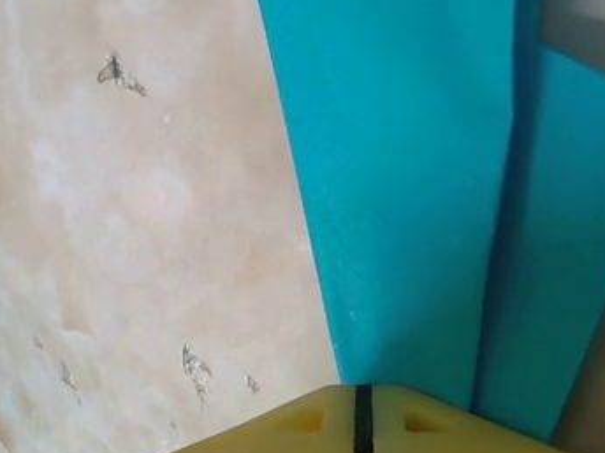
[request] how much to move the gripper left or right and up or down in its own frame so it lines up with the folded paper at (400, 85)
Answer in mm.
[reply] right: 3 / up: 46
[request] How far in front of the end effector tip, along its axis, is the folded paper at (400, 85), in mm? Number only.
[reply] 6
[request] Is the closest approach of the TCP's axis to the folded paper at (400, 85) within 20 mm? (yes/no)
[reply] no
